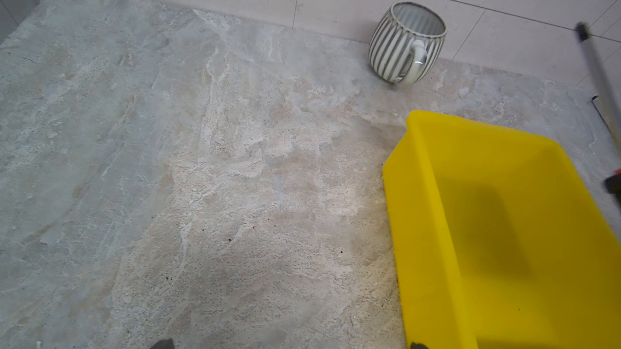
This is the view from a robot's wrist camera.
Prompt: Which way and how far, on each of its three axes, should the hand travel to reach the striped grey cup at column 410, row 32? Use centimetres.
Response: 14.2 cm right, then 12.2 cm up, then 30.7 cm forward

Prompt: How far ahead of the fingertips is the yellow bin at column 518, row 303, measured along the gripper's pointing direction? Use centimetres.
Response: 11.3 cm

Prompt: Tell me the sideways offset of the yellow bin at column 518, row 303 relative to the end effector. Use centimetres.
Response: 22.0 cm right

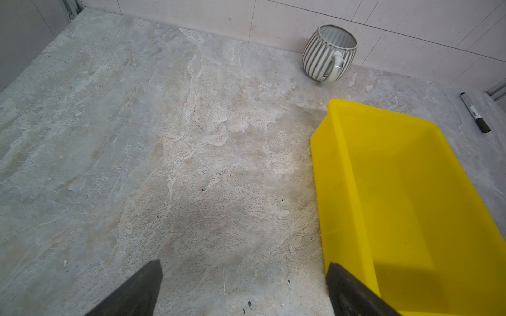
Prompt: Which way and how far, on each of its three axes, should the hand travel to reach the striped grey cup at column 331, row 47? Use centimetres.
Response: 14.8 cm right, then 11.3 cm up, then 30.9 cm forward

Prompt: How far ahead of the fingertips is the yellow bin at column 410, row 232, measured along the gripper's pointing direction? Use centimetres.
Response: 11.8 cm

Prompt: Tell me the sideways offset of the yellow bin at column 410, row 232 relative to the end effector. Use centimetres.
Response: 22.9 cm right

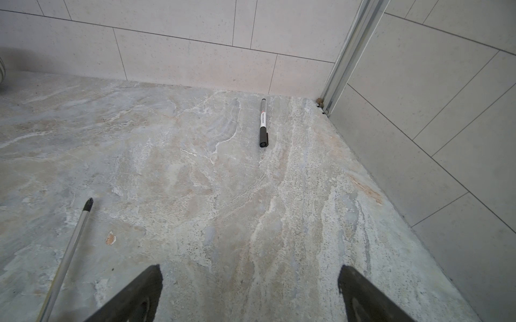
Prompt: How far ahead of the fingertips is the black marker at column 264, row 135, measured along the gripper's pointing direction? Use centimetres.
Response: 22.2 cm

Prompt: Tell me the sideways offset of the black marker at column 264, row 135 relative to the end effector. Use centimetres.
Response: 1.6 cm right

